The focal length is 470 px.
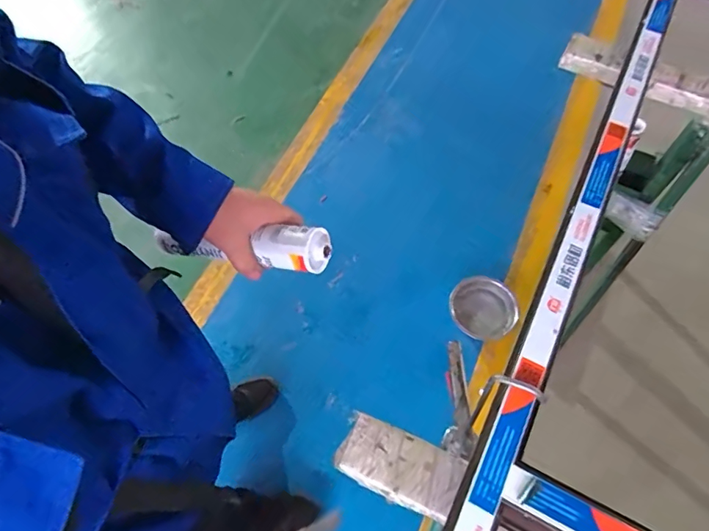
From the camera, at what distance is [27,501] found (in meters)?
0.201

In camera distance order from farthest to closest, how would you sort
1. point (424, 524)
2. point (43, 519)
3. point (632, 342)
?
1. point (632, 342)
2. point (424, 524)
3. point (43, 519)

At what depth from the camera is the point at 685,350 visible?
1518 millimetres

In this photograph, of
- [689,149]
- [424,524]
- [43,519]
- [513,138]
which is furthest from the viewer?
[513,138]

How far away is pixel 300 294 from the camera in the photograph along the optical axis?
1.510m

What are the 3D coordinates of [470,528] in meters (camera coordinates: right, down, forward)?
(0.105, 0.238, 0.428)

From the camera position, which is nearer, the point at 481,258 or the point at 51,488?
the point at 51,488

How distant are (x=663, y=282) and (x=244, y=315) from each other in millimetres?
1531

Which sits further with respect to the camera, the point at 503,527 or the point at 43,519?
the point at 503,527

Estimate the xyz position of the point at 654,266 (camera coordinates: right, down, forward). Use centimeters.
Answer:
(111.8, 0.4, 176.1)

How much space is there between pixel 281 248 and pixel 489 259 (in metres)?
1.349

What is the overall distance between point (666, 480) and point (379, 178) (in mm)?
1388

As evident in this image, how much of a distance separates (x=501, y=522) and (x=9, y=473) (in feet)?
1.471

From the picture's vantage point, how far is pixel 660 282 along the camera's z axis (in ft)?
5.823

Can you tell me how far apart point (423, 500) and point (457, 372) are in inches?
10.65

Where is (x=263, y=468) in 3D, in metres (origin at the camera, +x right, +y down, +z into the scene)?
(-0.236, 0.529, 1.231)

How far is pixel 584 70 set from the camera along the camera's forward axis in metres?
0.833

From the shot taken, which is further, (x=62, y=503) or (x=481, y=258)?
(x=481, y=258)

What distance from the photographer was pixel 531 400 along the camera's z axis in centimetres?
47.7

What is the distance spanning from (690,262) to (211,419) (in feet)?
5.901

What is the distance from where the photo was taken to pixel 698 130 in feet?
2.764

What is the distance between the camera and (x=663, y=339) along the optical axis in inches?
60.60

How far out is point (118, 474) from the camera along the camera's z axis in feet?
1.148
